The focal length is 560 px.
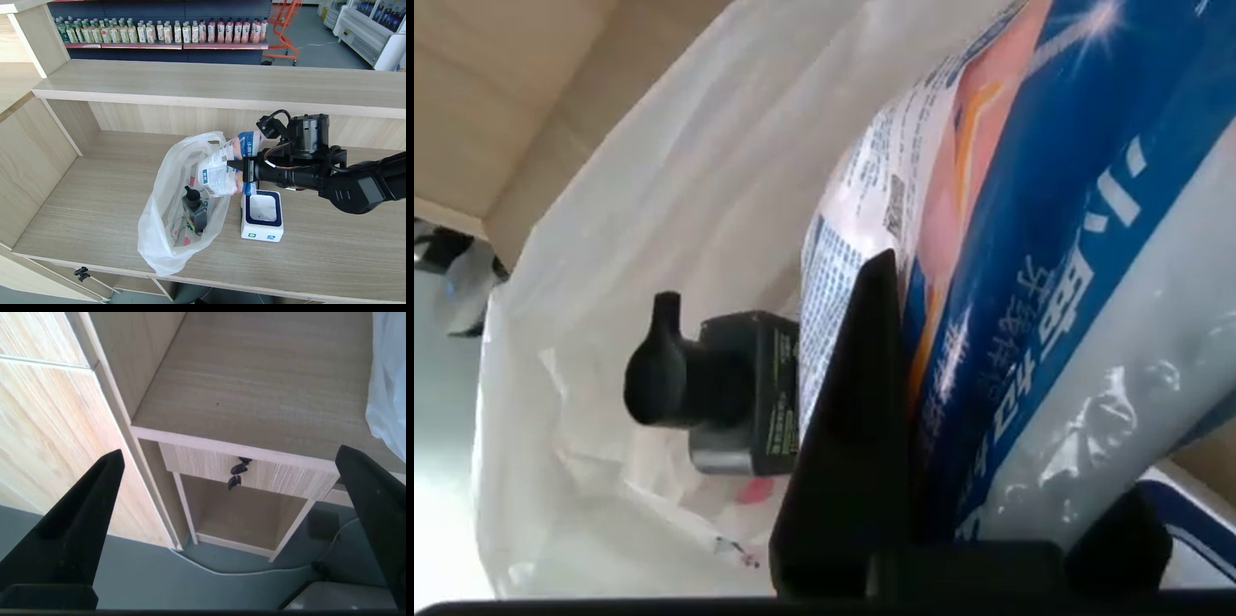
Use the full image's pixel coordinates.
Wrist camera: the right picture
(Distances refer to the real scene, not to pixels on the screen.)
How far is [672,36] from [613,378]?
1.062 ft

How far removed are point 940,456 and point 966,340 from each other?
0.055 ft

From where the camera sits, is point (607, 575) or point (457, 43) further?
point (457, 43)

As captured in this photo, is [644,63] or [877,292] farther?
[644,63]

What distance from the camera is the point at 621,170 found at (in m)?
0.232

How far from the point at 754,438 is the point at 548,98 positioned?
19.20 inches

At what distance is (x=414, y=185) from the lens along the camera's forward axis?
1.743 feet

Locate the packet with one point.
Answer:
(1135, 293)

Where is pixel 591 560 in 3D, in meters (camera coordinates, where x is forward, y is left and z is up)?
(0.251, 0.101, -0.110)

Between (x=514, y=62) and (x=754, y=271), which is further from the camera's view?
(x=514, y=62)

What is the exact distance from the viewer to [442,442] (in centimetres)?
198.3

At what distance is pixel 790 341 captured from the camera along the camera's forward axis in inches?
8.78

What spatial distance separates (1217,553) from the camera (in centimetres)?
14.6

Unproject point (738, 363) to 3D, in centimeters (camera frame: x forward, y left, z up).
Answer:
(20.6, 3.1, -2.0)

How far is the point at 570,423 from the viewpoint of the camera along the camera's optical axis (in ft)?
0.998

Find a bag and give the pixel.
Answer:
(1066, 274)

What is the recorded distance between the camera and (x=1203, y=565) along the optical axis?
14.8 centimetres

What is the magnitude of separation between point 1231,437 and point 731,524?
0.232 metres

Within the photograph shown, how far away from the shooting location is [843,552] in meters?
0.063
